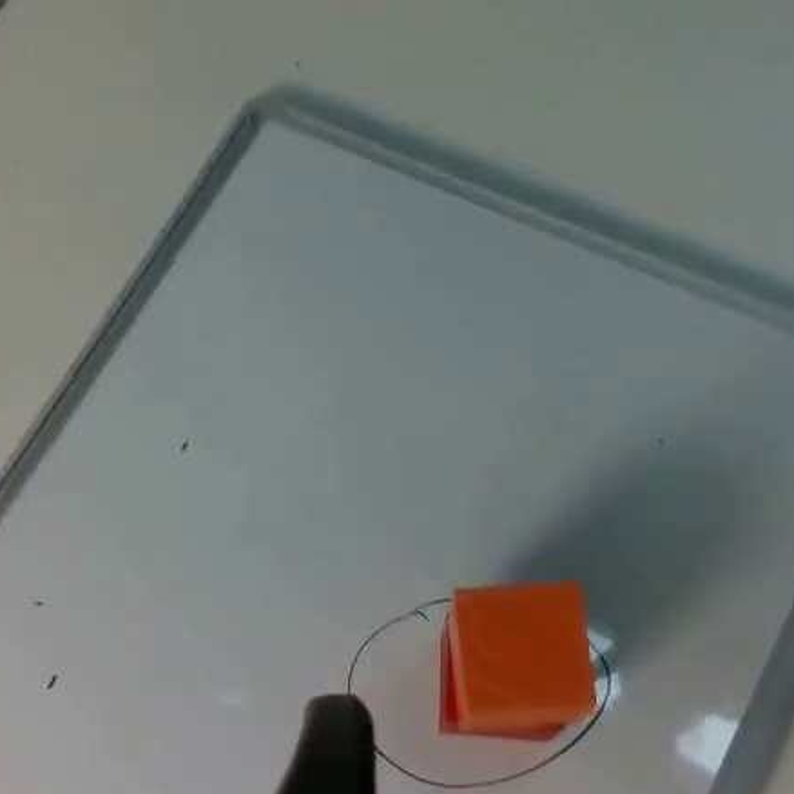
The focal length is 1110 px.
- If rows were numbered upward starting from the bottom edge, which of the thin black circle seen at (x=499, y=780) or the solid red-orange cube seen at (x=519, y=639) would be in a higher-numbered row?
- the solid red-orange cube
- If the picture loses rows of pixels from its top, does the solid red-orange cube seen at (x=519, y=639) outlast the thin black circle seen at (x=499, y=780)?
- no
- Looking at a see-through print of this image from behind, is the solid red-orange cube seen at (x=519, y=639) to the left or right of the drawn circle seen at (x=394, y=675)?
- left
